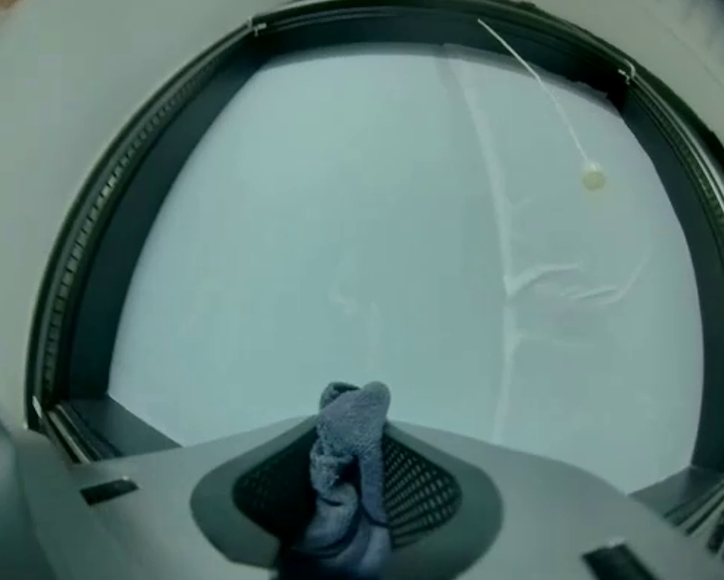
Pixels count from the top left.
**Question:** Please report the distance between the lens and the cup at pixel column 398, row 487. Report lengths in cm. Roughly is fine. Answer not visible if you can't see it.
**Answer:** not visible

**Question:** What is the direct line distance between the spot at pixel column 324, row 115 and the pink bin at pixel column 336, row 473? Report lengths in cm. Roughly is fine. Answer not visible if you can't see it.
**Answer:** not visible

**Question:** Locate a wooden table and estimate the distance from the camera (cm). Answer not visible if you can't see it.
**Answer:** not visible

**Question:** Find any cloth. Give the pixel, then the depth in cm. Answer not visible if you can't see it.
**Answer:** column 348, row 470, 8 centimeters

